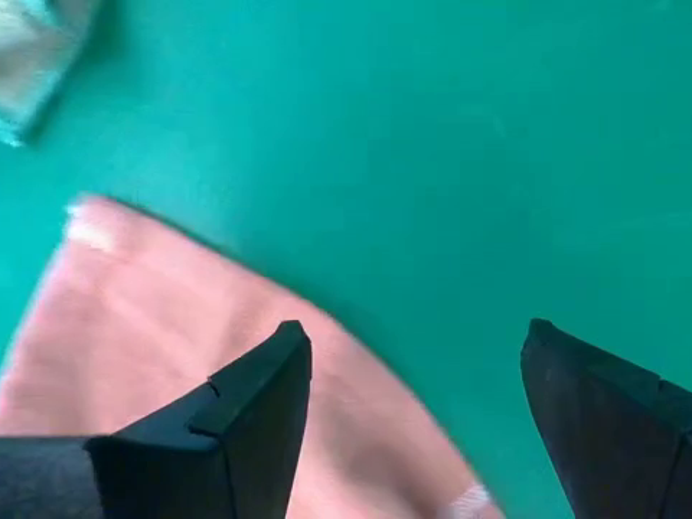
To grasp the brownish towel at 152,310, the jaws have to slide left.
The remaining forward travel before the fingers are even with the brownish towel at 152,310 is 0.03 metres.
